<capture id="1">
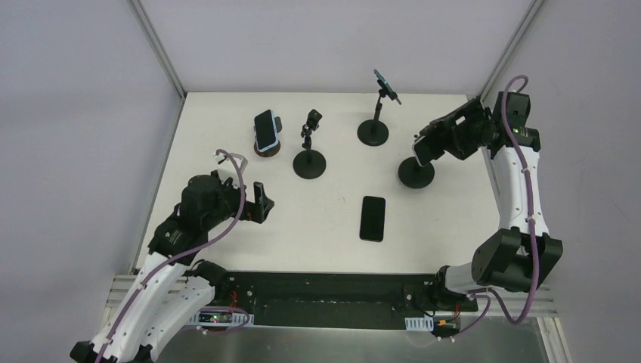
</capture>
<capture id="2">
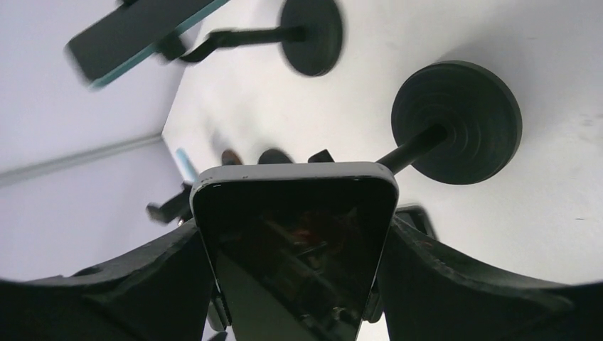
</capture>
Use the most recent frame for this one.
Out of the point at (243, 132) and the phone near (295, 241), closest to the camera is the phone near (295, 241).
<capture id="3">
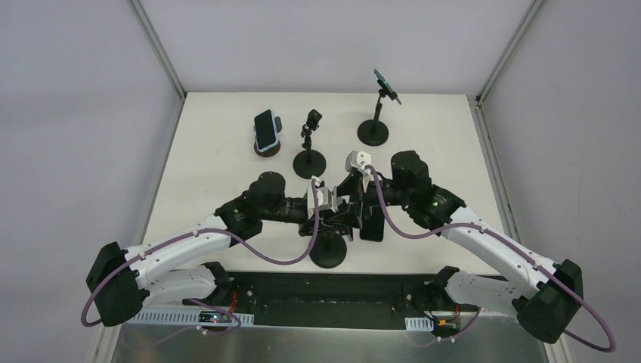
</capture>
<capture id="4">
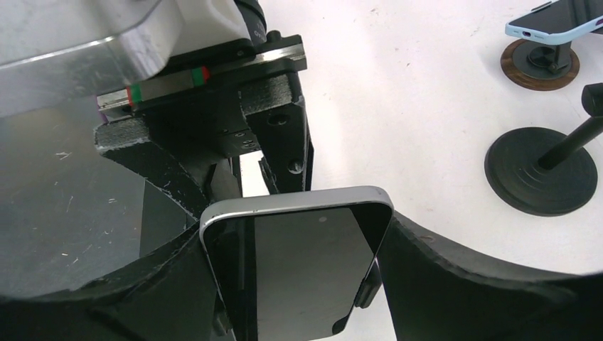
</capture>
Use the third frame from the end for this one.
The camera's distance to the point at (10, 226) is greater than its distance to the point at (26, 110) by 14 cm.
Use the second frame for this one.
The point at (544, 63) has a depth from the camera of 25 cm.
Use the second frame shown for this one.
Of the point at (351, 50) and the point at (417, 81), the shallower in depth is the point at (417, 81).
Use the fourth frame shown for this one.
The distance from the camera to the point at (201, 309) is 11 cm.
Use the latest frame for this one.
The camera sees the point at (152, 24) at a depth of 6 cm.
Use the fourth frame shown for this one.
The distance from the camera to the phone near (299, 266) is 13 cm.
